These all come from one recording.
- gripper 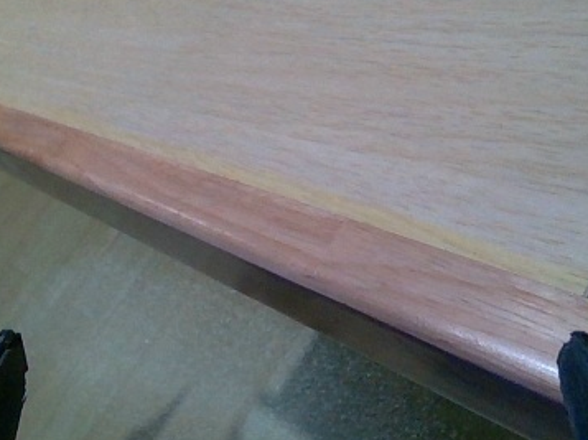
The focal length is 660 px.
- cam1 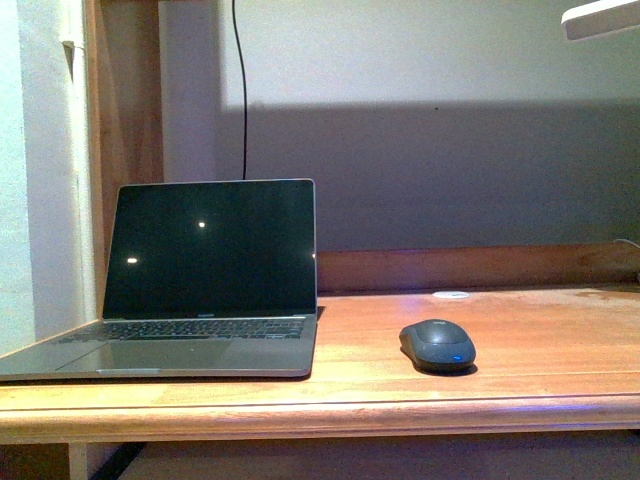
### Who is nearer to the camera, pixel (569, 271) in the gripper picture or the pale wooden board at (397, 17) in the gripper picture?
Pixel (569, 271) in the gripper picture is in front.

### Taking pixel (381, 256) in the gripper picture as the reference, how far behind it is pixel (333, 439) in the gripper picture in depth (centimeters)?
Around 76.9 centimeters deeper.

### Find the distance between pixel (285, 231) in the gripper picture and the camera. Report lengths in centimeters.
About 17.3 centimeters from the camera.

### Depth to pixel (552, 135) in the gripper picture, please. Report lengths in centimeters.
It's about 17.8 centimeters away.

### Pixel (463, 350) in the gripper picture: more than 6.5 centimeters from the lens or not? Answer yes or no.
Yes

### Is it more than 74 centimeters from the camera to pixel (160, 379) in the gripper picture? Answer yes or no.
Yes

